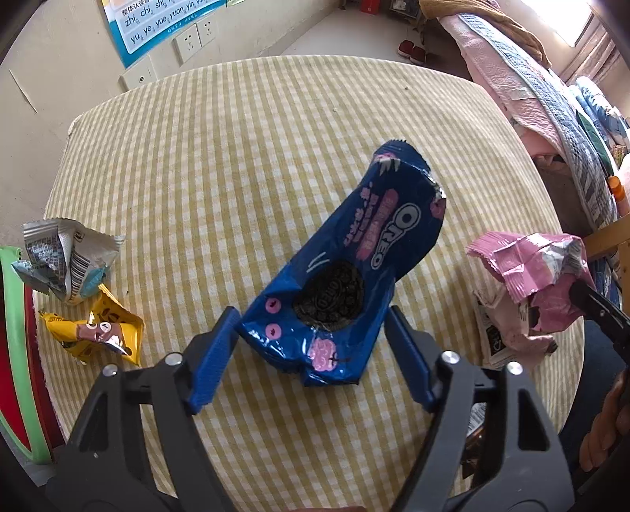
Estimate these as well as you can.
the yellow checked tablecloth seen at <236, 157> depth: 15.0 centimetres
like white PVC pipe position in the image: no like white PVC pipe in view
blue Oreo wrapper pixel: <347, 271>
